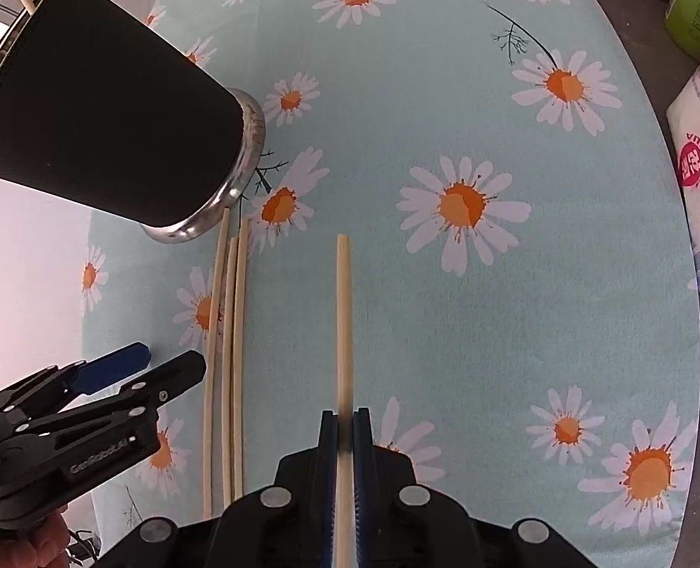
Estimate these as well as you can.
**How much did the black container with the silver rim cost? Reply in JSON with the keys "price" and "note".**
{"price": null, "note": "The photo doesn't show what the container cost, so I can't tell."}

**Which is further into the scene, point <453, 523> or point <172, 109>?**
point <172, 109>

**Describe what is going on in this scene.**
A black gripper holds a thin wooden stick over a pale blue cloth printed with white and orange daisies. More thin sticks lie to its left, next to a black container with a shiny silver rim. A second black gripper reaches in from the left, with part of a person's hand visible below it.

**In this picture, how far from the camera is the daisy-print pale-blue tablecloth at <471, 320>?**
16.9 cm

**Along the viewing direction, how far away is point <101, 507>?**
24.0 cm

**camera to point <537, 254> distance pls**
16.2 cm

